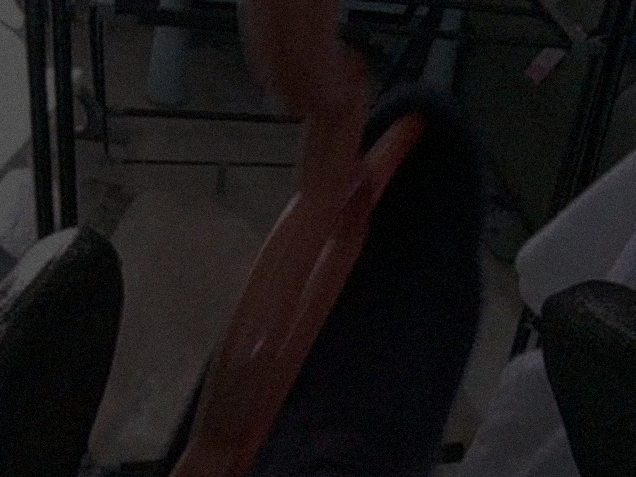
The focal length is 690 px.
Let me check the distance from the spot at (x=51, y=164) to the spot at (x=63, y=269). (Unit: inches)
It comes to 25.5 inches.
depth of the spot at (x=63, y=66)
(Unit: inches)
Looks like 25.5 inches.
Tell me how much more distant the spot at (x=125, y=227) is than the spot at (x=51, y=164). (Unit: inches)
That's about 18.7 inches.
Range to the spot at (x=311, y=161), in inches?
The depth is 4.4 inches.
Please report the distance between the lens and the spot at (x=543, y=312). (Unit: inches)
The camera is 4.2 inches from the spot at (x=543, y=312).
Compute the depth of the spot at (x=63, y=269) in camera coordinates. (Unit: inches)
Somewhere near 3.3 inches.
